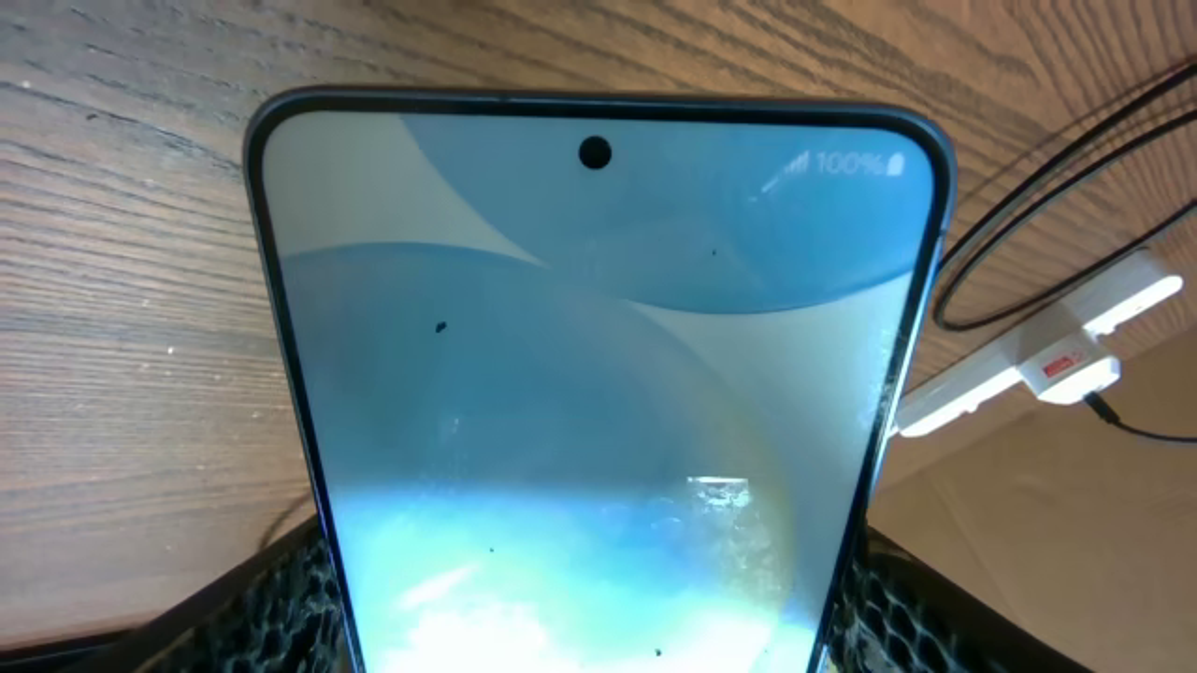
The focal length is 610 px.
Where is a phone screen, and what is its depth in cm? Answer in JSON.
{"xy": [599, 374], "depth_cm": 7.4}
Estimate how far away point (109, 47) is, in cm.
11.1
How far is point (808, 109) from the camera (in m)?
0.062
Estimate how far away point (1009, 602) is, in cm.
76.5
